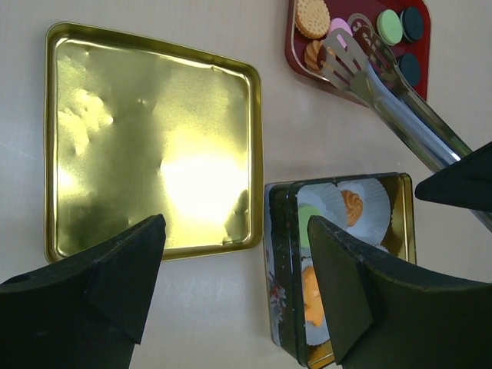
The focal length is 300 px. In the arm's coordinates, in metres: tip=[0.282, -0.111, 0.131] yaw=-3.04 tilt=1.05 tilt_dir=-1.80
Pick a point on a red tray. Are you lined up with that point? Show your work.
Red tray: pixel (419, 46)
Spot straight below the gripper: (171, 216)
Gap right in the picture ≈ 0.339 m
Gap up in the picture ≈ 0.232 m
Picture right, in the arm's axes = (cos(yaw), sin(yaw)) = (cos(-3.04), sin(-3.04)) = (-0.995, -0.101)
Picture up, in the arm's axes = (-sin(yaw), cos(yaw)) = (0.101, -0.995)
Move = gap right × picture right + gap up × picture up = 0.339 × (-0.995, -0.101) + 0.232 × (0.101, -0.995) = (-0.314, -0.265) m
Goal = tip + move = (0.282, -0.111) + (-0.314, -0.265) = (-0.032, -0.376) m
Length of the move = √((-0.314)² + (-0.265)²) = 0.411 m
Lined up (within 0.02 m)? 0.411 ≥ 0.02, so no
